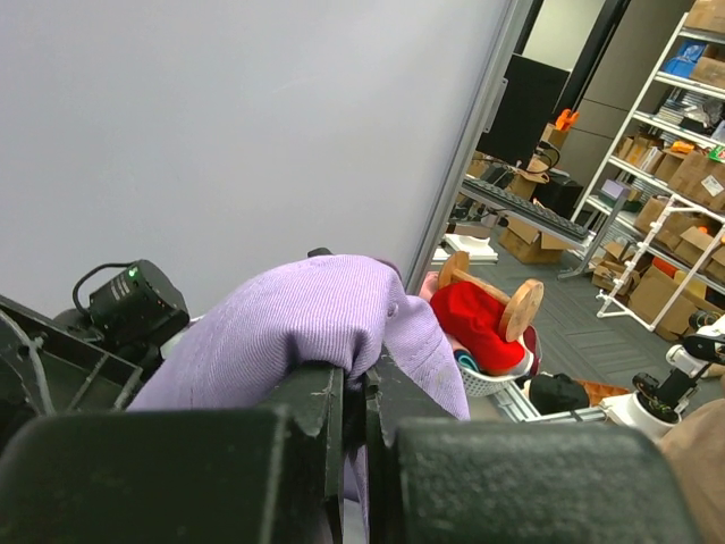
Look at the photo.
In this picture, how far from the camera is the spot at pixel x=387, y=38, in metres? 0.687
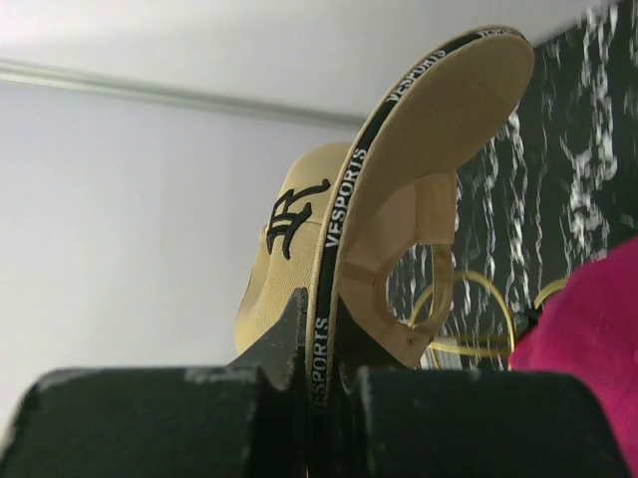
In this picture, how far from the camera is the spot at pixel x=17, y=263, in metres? 0.743
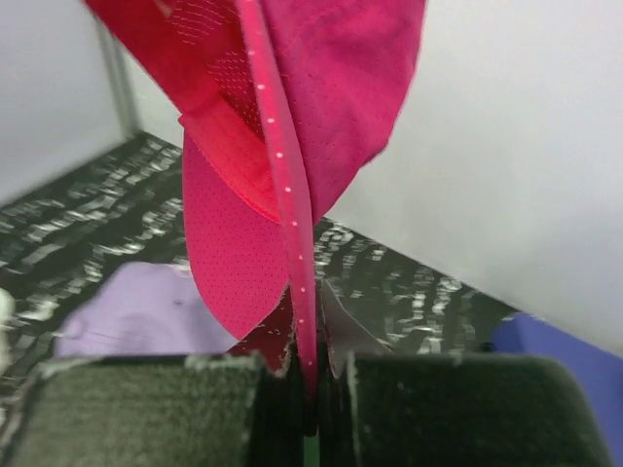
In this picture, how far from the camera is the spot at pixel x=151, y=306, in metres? 0.273
